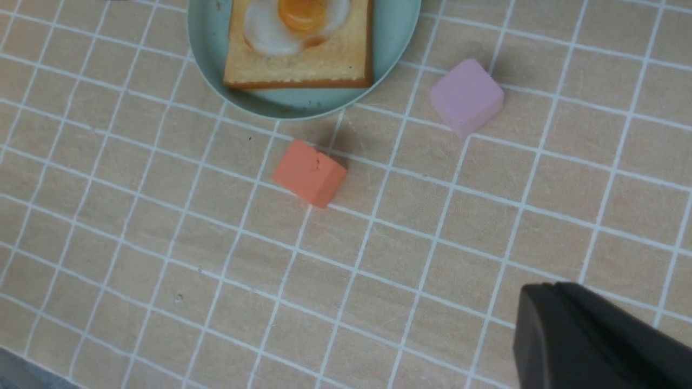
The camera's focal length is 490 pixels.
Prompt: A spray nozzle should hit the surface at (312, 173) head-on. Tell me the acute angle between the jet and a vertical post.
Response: 1°

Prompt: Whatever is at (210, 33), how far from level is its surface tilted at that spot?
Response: 36°

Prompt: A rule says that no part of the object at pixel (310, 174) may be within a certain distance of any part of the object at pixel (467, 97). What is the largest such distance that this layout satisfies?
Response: 75 millimeters

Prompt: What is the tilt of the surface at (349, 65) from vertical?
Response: 85°

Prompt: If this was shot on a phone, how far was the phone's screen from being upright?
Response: 73°

